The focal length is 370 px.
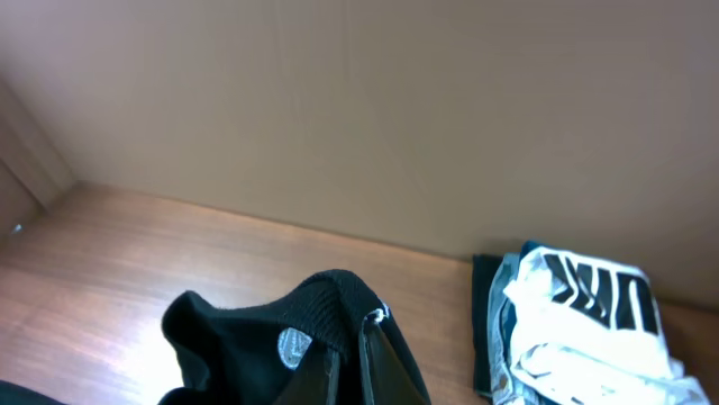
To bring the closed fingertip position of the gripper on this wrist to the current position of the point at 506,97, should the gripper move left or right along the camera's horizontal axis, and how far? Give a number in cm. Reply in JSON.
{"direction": "right", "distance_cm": 19.1}

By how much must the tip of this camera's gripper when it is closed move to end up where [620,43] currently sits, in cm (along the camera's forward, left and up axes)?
(28.7, -28.0, 20.2)

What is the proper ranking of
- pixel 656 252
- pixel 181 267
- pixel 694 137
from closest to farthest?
pixel 694 137
pixel 656 252
pixel 181 267

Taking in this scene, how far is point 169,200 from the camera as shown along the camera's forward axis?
90.8 centimetres

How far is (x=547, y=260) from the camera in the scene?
0.500 metres

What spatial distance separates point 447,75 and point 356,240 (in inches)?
16.12

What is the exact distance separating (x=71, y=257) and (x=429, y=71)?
0.844 meters

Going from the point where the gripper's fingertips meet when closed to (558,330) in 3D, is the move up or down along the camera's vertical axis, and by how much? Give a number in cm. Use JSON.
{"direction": "down", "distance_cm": 12.6}

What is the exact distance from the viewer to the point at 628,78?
15.83 inches

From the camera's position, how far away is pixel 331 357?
70mm

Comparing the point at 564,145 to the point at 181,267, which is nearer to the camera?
the point at 564,145

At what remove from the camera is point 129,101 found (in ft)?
2.290

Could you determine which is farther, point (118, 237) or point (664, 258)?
point (118, 237)

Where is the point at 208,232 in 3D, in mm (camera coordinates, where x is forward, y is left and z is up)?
(821, 333, -69)

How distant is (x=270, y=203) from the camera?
0.787 m

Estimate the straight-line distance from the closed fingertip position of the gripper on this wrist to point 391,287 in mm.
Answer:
609

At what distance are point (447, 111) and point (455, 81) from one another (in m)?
0.046

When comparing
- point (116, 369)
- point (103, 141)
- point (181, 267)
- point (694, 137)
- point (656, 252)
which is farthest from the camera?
point (103, 141)

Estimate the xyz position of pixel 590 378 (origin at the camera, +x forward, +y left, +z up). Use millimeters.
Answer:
(435, -283, -213)

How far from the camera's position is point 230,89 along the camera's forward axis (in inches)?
23.52

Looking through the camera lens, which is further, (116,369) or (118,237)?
(118,237)

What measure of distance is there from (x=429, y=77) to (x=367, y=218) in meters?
0.322

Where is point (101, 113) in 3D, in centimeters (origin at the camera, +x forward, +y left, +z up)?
(75.2, 53.0, 18.4)

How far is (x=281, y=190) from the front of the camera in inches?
29.26

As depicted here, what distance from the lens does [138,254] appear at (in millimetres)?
784

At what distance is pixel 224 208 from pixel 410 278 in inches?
18.33

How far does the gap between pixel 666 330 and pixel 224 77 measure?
0.832 m
